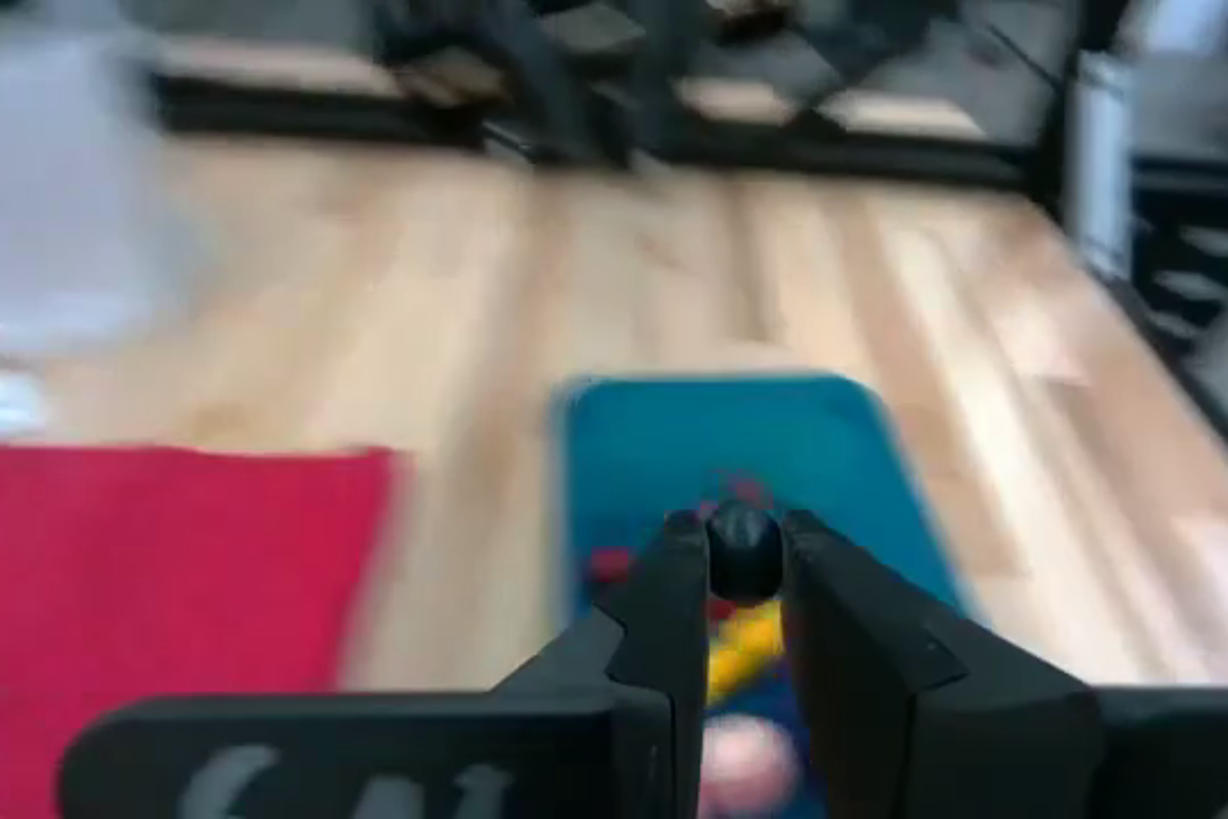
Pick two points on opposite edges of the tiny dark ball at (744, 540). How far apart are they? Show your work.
True span ≈ 1.5 cm
Endpoints: (741, 502), (749, 604)
Apparent span = √((749 − 741)² + (604 − 502)²) = 102 px
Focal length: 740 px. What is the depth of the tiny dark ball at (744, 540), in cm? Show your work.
Distance = focal length × true span ÷ apparent span = 740 × 1.5 ÷ 102 = 10.9 cm
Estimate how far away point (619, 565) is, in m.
0.28
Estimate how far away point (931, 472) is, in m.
0.36
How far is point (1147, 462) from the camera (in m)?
0.38
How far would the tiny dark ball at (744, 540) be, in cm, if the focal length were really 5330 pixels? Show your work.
Distance = focal length × true span ÷ apparent span = 5330 × 1.5 ÷ 102 = 78.4 cm
